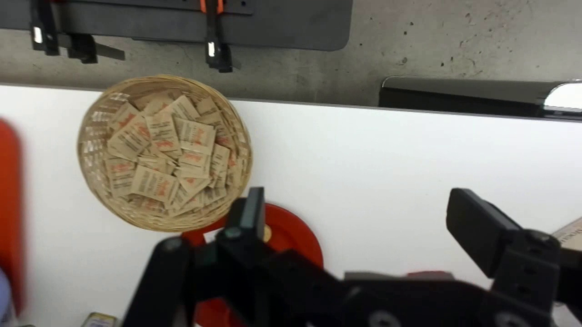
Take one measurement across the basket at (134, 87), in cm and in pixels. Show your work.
Actual size ≈ 22.2 cm
Opposite edges: (79, 163), (250, 144)
Size in pixels = √((250 - 79)² + (163 - 144)²) = 172 px
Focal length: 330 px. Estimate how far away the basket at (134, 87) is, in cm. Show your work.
Depth = focal length · actual size / size in pixels = 330 · 22.2 / 172 = 42.6 cm
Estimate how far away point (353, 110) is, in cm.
54.3
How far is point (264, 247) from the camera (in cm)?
11.0
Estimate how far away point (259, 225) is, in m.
0.130
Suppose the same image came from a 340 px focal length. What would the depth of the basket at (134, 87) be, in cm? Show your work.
Depth = focal length · actual size / size in pixels = 340 · 22.2 / 172 = 43.9 cm
